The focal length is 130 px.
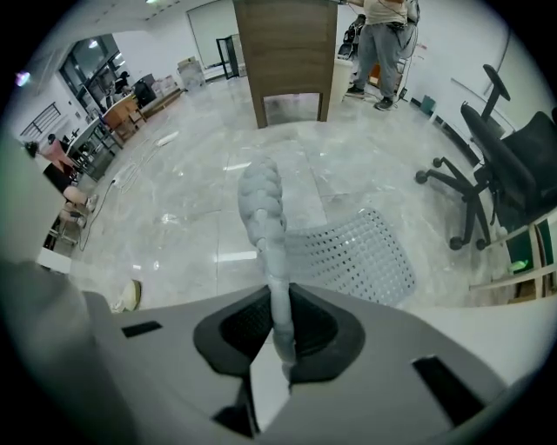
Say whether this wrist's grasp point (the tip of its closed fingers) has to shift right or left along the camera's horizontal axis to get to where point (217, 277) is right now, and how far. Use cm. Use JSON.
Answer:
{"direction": "left", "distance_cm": 20.1}

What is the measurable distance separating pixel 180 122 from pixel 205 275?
5.370ft

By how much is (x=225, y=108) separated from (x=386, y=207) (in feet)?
4.989

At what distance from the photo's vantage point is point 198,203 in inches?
20.49

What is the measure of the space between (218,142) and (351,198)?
82.1 centimetres

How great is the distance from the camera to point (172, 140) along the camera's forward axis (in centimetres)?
85.2

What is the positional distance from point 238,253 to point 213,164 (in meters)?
0.499

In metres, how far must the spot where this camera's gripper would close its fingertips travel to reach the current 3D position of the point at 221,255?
0.375

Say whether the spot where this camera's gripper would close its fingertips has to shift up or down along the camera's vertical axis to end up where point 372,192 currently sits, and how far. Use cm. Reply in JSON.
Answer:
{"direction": "up", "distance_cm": 17.6}

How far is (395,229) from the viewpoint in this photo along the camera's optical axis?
1.306ft

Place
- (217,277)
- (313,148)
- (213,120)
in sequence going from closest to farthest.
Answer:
(217,277), (313,148), (213,120)

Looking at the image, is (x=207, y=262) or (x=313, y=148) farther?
(x=313, y=148)

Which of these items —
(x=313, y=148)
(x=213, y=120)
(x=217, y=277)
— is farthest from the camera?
(x=213, y=120)

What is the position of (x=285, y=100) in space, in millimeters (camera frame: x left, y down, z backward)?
(-53, -1095, -927)

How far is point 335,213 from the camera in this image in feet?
1.469

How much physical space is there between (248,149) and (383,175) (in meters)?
0.693

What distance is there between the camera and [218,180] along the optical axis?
1.848ft

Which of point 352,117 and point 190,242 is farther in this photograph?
point 352,117

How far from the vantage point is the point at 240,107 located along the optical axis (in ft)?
3.098

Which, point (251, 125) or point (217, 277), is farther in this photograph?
point (251, 125)

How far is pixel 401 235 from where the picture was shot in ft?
1.264

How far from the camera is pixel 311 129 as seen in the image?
2.243 feet

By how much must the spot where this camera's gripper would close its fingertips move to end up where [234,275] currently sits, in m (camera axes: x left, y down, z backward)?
(0.139, 0.117, -0.285)

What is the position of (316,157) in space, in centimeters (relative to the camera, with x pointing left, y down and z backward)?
(-17.2, -30.5, -57.3)

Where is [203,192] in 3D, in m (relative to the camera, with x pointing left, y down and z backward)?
(0.351, -0.135, -0.543)

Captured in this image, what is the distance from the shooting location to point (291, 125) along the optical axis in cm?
71.3

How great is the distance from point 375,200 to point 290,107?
0.961 m
